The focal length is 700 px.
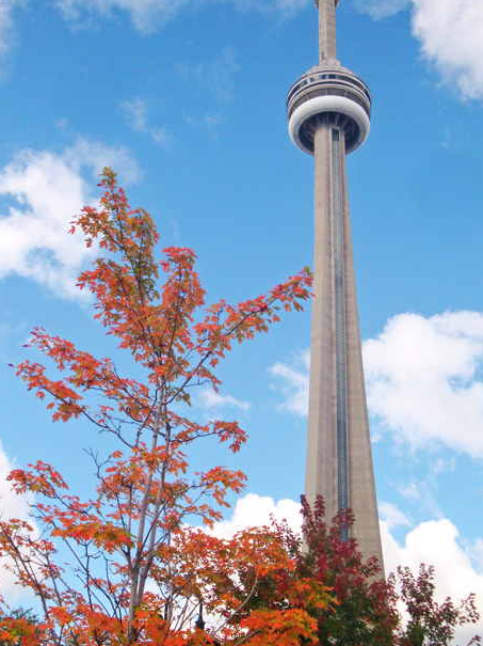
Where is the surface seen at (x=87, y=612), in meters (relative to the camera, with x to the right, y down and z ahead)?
(-1.69, 3.18, 7.81)

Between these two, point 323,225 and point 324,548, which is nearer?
point 324,548

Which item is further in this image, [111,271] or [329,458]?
[329,458]

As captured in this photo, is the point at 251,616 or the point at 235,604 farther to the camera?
the point at 235,604

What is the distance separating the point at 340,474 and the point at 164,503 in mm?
57891

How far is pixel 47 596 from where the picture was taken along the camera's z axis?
8385mm

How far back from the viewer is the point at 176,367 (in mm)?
9637

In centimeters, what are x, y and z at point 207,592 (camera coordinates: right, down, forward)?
(-50, 388, 1030)

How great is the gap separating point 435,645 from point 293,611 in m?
9.33

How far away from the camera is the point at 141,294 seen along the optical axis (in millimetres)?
10082

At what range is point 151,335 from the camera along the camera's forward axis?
9.72 m

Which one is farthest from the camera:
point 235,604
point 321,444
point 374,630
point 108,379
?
point 321,444

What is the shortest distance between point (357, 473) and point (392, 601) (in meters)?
48.5

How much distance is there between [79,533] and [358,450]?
6012cm

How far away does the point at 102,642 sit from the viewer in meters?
8.46

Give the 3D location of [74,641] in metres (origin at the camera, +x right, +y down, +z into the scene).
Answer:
(-1.97, 3.74, 8.35)

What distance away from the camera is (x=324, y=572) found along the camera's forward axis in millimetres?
16260

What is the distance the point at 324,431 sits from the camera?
64.4m

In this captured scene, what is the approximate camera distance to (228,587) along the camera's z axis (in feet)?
41.9

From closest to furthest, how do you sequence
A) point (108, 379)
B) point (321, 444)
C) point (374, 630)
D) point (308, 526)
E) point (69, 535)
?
point (69, 535) < point (108, 379) < point (374, 630) < point (308, 526) < point (321, 444)

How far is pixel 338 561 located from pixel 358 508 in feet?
159

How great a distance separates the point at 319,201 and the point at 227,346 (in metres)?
66.7

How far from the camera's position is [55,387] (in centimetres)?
896
